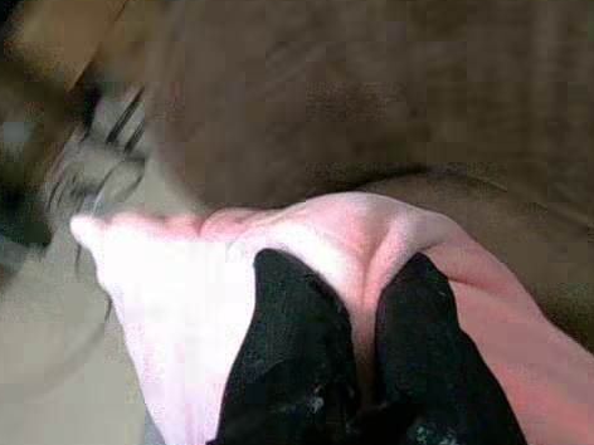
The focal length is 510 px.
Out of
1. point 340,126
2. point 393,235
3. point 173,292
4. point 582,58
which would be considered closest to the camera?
point 393,235

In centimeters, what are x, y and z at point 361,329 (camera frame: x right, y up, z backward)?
(0.9, -1.6, -7.4)

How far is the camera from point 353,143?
23.63 inches

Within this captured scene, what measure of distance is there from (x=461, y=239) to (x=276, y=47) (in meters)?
0.451

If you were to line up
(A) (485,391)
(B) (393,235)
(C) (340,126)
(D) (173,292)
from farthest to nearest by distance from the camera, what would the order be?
(C) (340,126) > (D) (173,292) > (B) (393,235) > (A) (485,391)

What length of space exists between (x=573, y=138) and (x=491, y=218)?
0.160 metres

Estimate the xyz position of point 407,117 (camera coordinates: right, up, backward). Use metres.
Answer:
(0.119, 0.113, -0.545)

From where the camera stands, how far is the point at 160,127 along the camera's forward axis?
61.9 centimetres

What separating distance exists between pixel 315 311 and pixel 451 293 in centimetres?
2.2

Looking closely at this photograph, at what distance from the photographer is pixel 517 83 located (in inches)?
16.66

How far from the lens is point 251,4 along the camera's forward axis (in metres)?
0.515

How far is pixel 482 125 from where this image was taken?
0.488 m

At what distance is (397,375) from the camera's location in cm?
6.4

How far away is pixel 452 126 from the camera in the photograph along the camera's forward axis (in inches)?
20.41

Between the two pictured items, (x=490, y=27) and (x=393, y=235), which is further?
(x=490, y=27)

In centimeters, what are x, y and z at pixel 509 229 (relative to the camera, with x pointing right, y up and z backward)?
(23.0, -0.8, -54.7)

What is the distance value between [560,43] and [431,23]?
0.115 m

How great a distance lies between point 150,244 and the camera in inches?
7.45

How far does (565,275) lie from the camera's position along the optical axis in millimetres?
495

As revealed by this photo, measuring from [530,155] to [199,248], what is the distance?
407 mm

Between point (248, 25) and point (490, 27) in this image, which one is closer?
point (490, 27)

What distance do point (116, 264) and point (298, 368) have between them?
0.155 m

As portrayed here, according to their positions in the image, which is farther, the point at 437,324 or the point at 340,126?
the point at 340,126
